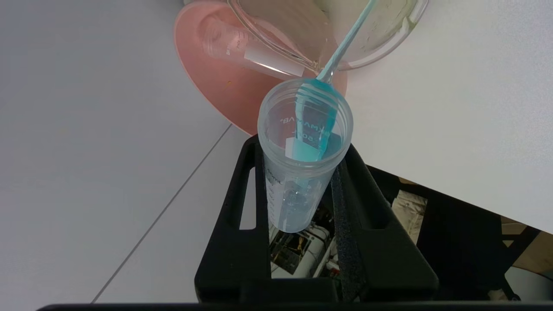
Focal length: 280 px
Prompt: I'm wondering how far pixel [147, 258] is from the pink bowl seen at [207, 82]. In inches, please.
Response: Roughly 10.7 inches.

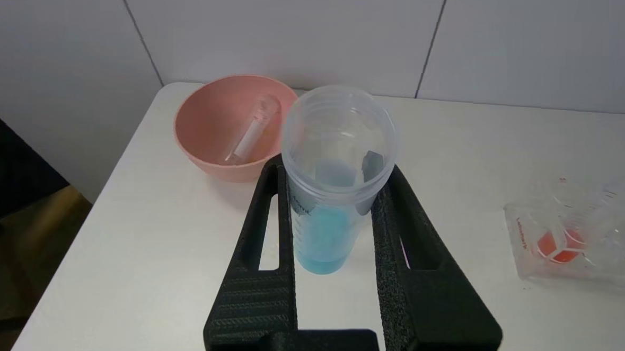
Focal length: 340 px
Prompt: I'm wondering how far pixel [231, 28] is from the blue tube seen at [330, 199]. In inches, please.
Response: Roughly 16.5 inches.

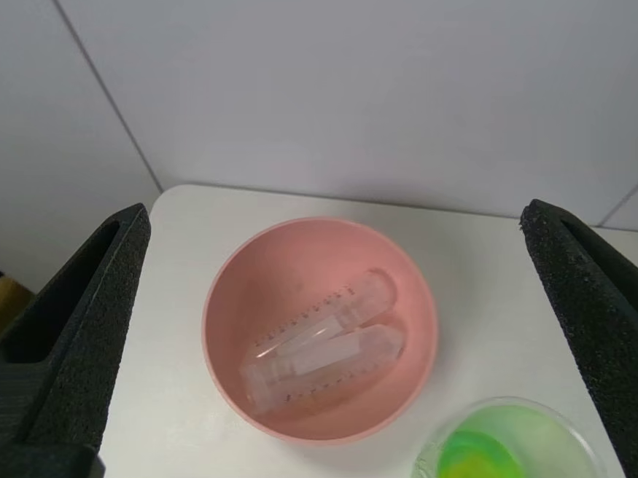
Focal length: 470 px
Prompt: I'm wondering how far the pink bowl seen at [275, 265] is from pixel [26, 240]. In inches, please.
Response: Roughly 18.5 inches.

